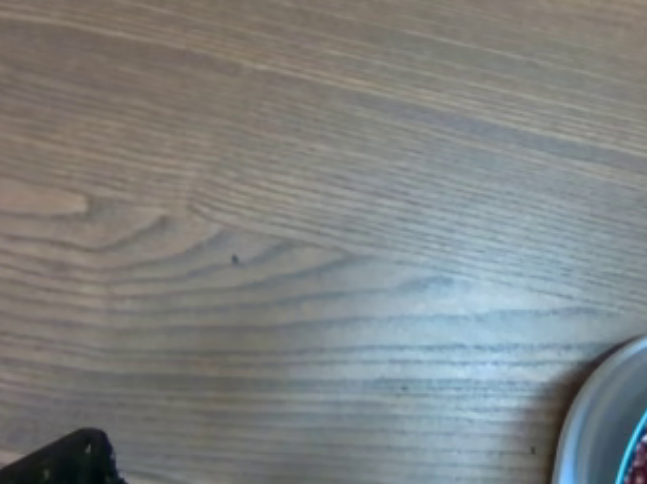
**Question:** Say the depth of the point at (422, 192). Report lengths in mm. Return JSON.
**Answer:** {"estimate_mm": 367}

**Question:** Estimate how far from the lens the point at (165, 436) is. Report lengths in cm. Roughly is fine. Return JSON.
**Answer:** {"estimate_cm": 34}

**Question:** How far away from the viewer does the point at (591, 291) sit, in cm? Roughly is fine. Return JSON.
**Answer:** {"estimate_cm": 35}

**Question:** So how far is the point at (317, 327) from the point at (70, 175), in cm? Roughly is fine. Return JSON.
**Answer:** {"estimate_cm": 14}

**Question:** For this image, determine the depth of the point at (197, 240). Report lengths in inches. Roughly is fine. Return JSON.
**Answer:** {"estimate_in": 14}

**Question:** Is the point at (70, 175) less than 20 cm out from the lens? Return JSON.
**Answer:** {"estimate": false}

